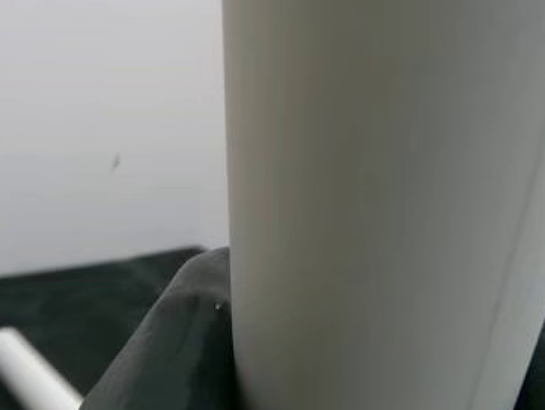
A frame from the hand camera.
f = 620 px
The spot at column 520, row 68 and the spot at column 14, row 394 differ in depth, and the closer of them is the spot at column 520, row 68.
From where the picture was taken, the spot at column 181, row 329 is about 6.7 cm away.
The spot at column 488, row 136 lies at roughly 5.3 cm from the camera.
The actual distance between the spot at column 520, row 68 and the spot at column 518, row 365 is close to 2.9 cm.
